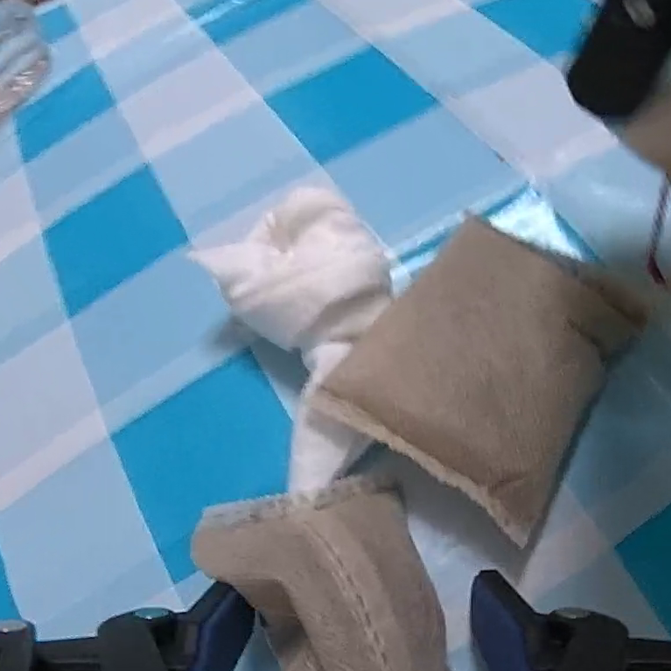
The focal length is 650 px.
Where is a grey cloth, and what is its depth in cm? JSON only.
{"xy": [476, 375], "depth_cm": 16.2}
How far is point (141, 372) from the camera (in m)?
0.205
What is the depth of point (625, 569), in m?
0.158
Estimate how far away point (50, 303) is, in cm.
22.5
